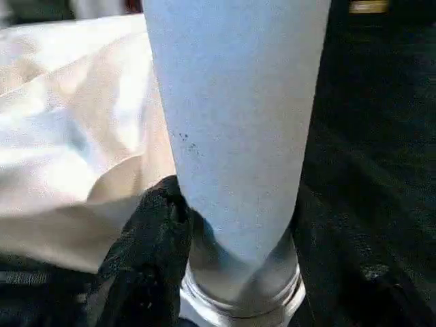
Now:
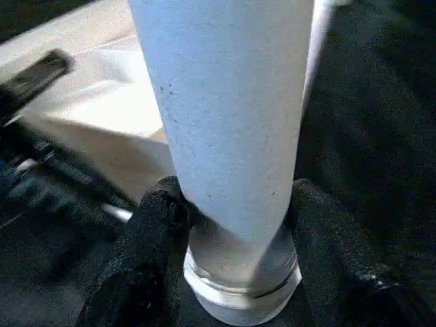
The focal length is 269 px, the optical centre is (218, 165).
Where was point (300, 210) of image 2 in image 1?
on the gripper
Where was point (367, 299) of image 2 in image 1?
on the gripper
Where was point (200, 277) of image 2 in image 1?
moved
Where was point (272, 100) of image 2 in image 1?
moved
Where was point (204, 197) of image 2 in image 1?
moved
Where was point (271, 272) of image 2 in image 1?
on the gripper
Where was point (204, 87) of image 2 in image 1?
moved
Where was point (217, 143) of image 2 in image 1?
moved
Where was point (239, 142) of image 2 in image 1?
moved
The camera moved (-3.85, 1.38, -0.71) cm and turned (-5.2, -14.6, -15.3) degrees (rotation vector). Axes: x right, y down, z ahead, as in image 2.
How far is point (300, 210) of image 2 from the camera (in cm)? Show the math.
Same point in image 1: it moves with the camera, so can't triangulate
Estimated depth ~ 8.9 cm
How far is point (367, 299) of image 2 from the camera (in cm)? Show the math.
Same point in image 1: it moves with the camera, so can't triangulate
Estimated depth ~ 5.8 cm
